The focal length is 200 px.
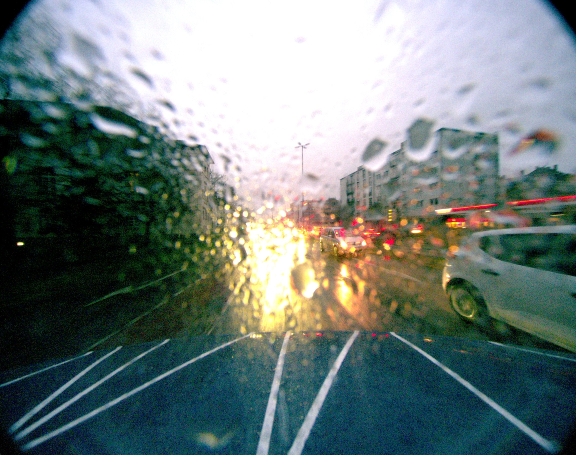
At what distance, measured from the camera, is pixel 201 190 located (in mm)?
27284

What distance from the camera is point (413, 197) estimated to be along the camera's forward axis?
133ft

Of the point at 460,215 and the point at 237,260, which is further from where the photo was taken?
the point at 460,215

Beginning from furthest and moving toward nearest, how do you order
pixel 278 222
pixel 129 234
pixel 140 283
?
pixel 129 234 → pixel 278 222 → pixel 140 283

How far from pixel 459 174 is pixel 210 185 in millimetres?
42688

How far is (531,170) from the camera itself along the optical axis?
65.4 metres

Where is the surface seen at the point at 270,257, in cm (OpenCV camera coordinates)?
(-129, 188, 1375)

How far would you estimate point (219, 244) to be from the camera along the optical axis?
22871 mm

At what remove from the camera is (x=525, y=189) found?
211 ft

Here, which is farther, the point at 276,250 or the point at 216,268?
the point at 276,250

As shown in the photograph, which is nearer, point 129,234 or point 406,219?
point 129,234

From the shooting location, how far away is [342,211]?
69080mm

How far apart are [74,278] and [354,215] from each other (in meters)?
61.5

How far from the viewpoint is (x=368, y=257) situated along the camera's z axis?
1054 centimetres

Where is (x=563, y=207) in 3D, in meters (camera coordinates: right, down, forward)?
(33.89, -2.78, 24.95)

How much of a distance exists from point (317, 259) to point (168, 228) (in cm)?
2270

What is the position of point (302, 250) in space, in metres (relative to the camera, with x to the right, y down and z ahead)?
(1.97, 3.20, 30.81)

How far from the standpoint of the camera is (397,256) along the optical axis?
31.6 feet

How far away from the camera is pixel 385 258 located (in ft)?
32.8

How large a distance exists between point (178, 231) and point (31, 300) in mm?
23190

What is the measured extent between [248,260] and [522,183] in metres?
95.2

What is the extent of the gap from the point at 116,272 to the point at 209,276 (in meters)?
4.05

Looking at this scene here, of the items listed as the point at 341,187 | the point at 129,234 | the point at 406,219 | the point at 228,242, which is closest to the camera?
the point at 129,234
